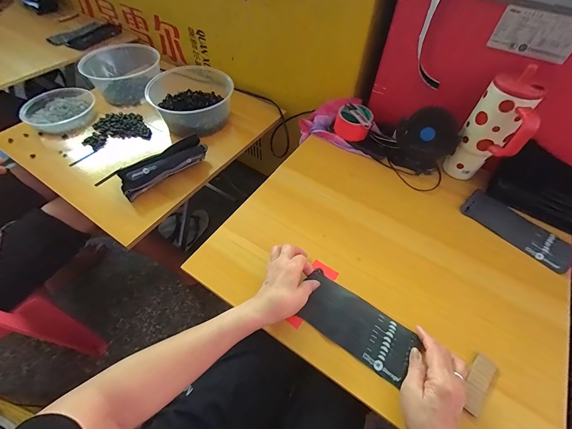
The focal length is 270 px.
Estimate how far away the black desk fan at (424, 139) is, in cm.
61.0
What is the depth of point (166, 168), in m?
0.62
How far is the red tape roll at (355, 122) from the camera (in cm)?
67.7
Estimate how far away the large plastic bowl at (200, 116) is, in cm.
77.5
